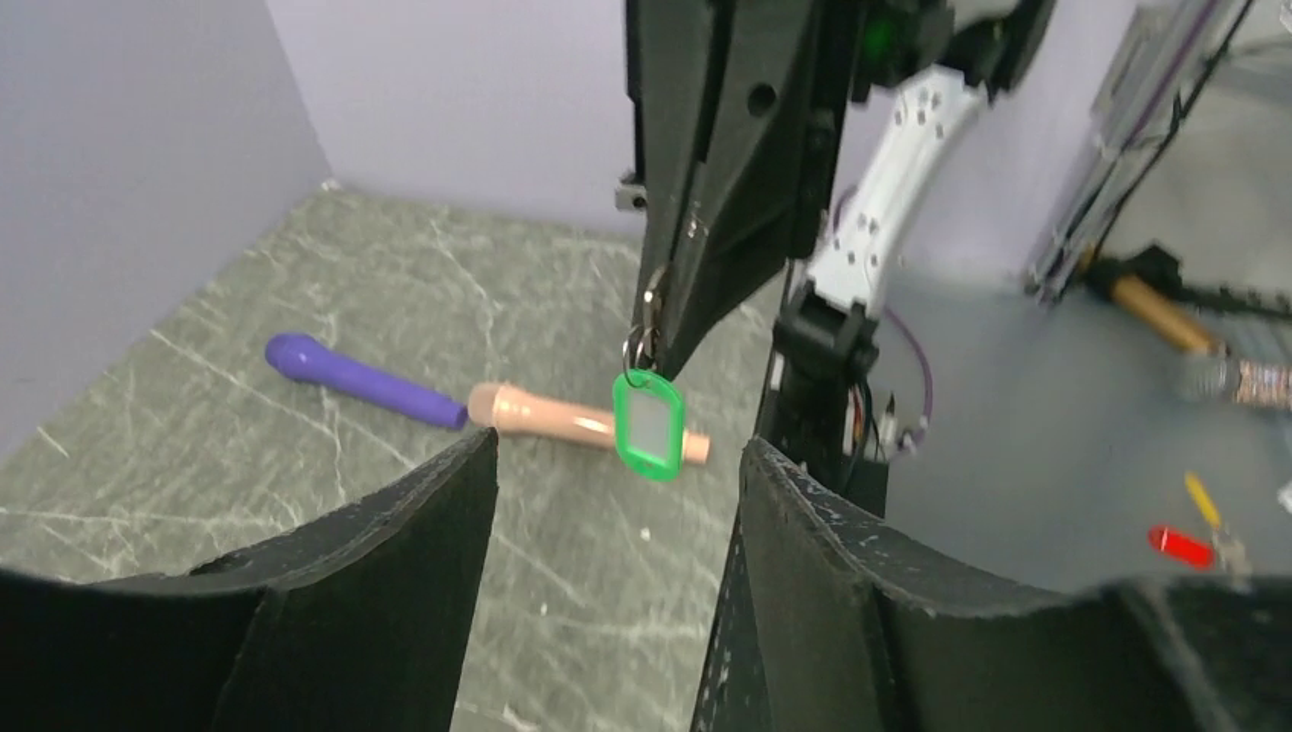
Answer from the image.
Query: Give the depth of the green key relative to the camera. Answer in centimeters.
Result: ~18.5 centimetres.
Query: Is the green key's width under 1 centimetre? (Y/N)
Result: N.
